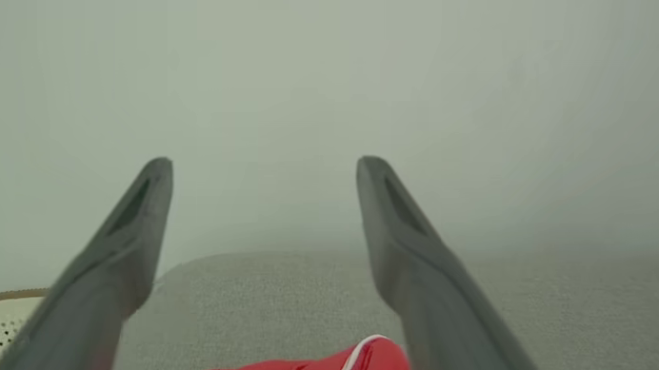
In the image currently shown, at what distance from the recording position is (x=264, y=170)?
1.802 ft

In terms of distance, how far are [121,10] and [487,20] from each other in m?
0.38

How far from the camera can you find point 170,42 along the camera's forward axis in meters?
0.48

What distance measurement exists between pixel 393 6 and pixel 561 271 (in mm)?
280

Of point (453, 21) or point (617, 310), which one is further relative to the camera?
point (453, 21)

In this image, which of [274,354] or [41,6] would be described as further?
[41,6]

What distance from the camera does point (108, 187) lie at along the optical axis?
1.841 feet

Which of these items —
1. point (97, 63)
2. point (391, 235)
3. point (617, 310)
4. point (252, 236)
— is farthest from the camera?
point (252, 236)

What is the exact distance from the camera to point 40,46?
479 mm

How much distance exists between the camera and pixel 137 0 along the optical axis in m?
0.46

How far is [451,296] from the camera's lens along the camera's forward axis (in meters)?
0.07

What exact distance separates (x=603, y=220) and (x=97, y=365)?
1.996ft

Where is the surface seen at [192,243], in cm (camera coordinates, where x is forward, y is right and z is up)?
(59.5, -17.7, -7.7)

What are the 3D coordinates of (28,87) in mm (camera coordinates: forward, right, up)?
(500, -360, 113)

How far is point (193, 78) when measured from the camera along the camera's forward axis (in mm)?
499

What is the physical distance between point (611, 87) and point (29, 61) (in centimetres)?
63.5

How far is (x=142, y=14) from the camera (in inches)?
18.39

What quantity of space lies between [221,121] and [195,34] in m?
0.10

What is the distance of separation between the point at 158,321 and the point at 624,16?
509 millimetres

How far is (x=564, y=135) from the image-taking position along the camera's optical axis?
0.53 meters

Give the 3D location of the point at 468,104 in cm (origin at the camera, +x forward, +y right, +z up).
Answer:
(51.3, 14.3, 8.6)

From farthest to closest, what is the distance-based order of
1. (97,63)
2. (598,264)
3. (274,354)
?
(97,63) → (598,264) → (274,354)

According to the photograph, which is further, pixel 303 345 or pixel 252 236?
pixel 252 236
